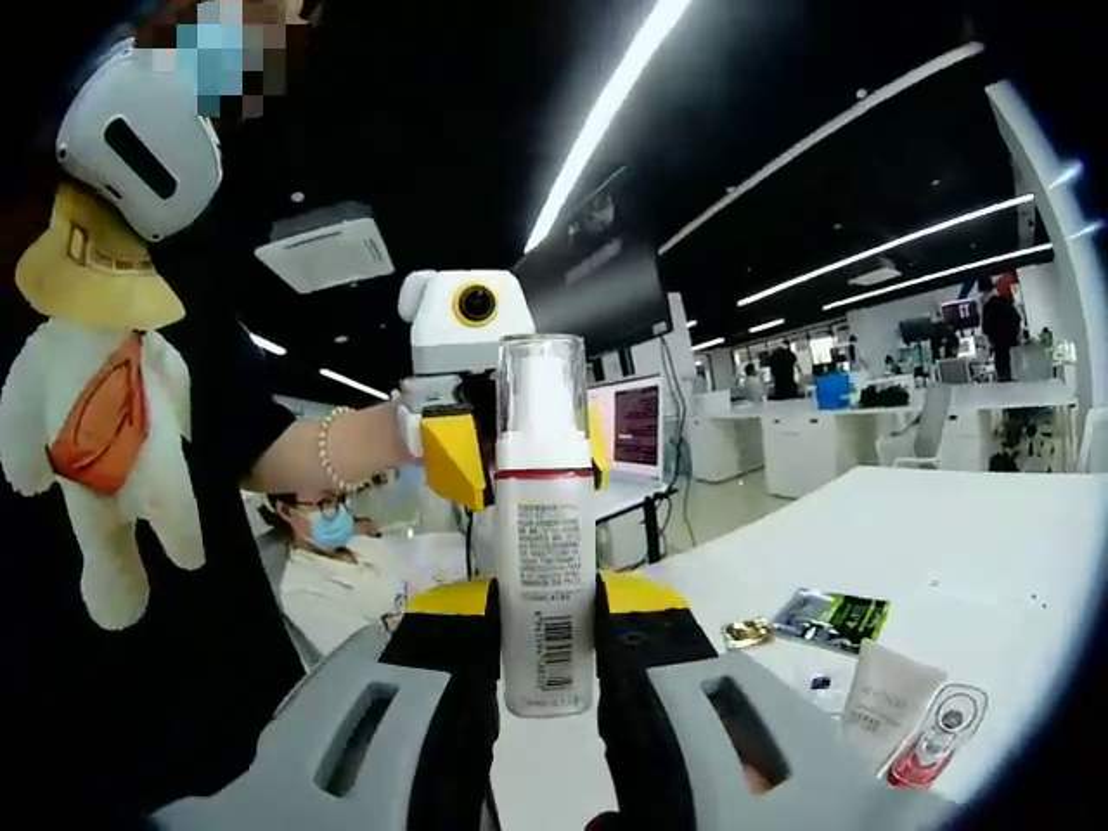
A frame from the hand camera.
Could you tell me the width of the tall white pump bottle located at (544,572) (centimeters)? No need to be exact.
3
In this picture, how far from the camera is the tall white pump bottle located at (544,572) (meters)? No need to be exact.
0.10
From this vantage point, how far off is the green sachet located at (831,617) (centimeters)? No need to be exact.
32
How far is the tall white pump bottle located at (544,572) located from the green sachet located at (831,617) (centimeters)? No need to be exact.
49
